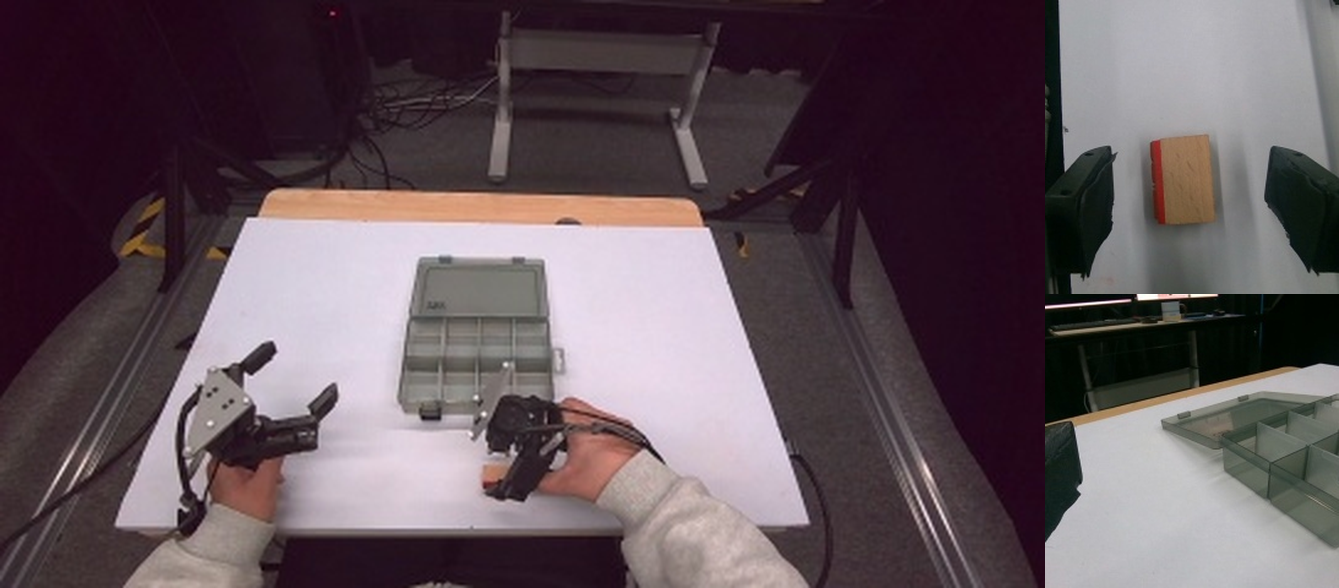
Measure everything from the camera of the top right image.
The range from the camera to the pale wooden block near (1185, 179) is 4 in.
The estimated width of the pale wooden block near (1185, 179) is 1 in.
